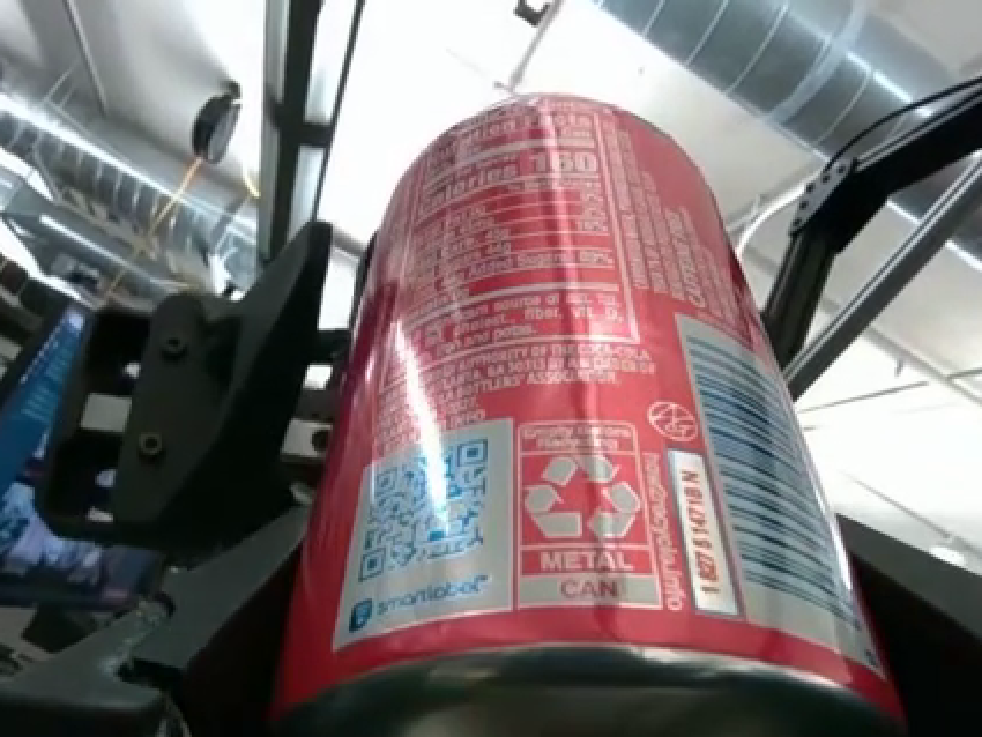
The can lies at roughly 0.061 m from the camera.
